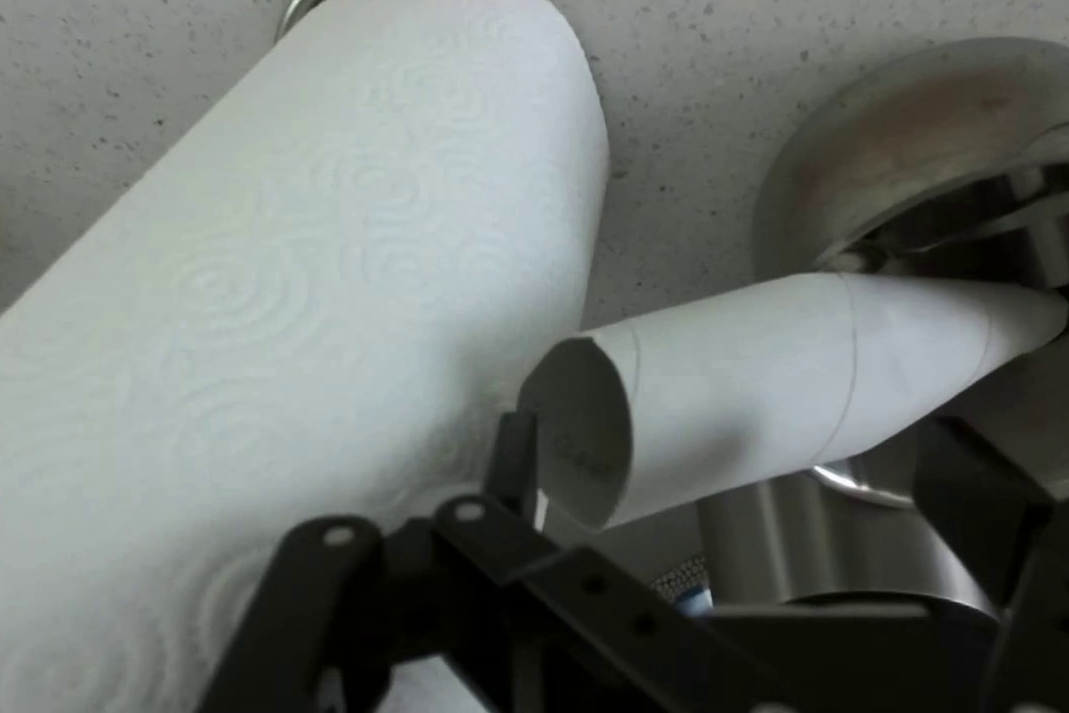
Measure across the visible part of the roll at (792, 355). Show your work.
Actual size ≈ 5.2 cm
Edges: (771, 282), (824, 462)
Size in the image = √((824 − 771)² + (462 − 282)²) = 188 px
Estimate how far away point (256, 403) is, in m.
0.130
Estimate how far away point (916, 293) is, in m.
0.244
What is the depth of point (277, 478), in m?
0.125
